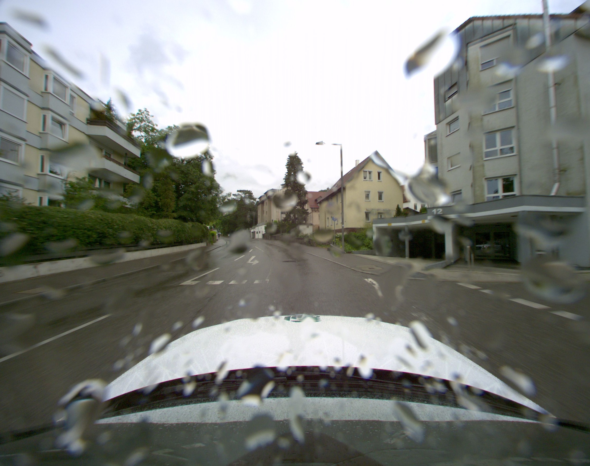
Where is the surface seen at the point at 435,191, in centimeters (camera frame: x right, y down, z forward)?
(1181, -342, 1911)

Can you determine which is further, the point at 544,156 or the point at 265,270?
the point at 544,156

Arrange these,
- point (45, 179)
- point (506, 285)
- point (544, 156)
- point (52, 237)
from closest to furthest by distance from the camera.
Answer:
point (506, 285) < point (52, 237) < point (544, 156) < point (45, 179)

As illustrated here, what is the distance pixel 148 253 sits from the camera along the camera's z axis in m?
13.7

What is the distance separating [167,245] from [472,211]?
19.7 m

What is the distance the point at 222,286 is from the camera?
6.61m

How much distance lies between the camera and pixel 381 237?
19.6 metres

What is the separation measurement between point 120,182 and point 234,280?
73.7 feet

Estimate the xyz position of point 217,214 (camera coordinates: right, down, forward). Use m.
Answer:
(-10.48, -2.23, 28.27)

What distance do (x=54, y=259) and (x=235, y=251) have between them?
13.4 metres

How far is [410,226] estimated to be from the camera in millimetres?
17414

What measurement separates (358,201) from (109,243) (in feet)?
86.6

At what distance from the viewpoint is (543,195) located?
9.46m

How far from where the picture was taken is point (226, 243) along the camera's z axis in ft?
121

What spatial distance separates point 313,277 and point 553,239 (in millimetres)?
11746

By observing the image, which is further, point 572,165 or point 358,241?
point 358,241

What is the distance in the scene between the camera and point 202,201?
25.3 metres

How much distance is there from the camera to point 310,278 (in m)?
7.48

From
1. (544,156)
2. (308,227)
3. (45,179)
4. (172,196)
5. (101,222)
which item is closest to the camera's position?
(101,222)

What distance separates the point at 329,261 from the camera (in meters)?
12.0

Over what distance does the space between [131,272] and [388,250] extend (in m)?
19.3

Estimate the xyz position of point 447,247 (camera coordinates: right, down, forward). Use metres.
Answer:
(8.76, 0.91, 13.01)

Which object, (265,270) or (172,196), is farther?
(172,196)
